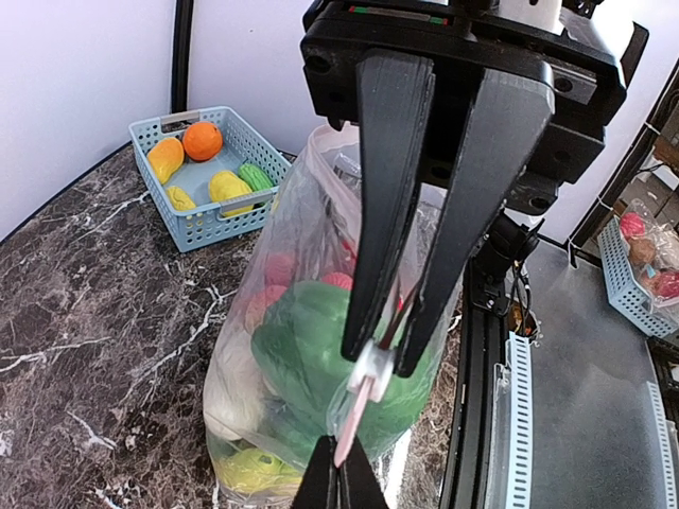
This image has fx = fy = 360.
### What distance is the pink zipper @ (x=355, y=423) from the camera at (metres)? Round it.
0.08m

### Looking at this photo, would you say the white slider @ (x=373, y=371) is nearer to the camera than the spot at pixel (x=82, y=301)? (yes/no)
Yes

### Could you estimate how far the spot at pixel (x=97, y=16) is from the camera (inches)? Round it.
18in

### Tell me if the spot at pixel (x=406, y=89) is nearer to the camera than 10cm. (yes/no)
Yes

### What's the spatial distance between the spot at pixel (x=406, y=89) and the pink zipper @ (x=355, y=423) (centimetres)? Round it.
8cm

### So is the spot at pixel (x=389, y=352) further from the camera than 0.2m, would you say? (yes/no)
No

